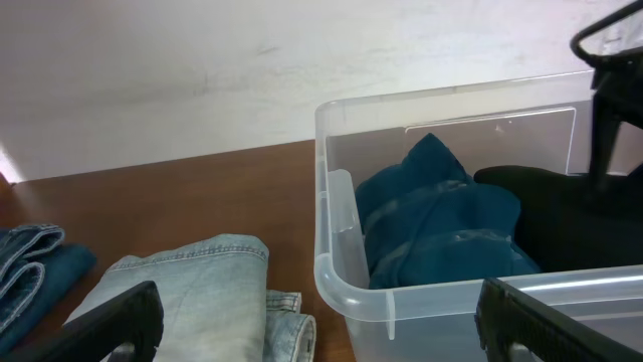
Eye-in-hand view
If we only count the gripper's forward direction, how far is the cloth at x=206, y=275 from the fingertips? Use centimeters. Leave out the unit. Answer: 14.7
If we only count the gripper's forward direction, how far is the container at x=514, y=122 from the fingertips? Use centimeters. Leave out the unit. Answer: 28.9
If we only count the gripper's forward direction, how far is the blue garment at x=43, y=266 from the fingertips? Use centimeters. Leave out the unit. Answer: 16.3
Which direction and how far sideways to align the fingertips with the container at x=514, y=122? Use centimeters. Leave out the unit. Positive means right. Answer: 21.8
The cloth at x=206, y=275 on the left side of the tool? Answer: yes
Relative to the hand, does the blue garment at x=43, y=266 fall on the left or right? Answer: left
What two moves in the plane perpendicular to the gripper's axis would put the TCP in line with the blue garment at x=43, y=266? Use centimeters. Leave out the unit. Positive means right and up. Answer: -25.9, -13.1
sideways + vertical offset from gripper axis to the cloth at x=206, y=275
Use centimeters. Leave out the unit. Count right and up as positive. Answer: -10.0, -12.4
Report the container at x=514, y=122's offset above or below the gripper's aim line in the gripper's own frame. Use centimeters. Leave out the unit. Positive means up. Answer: -2.8
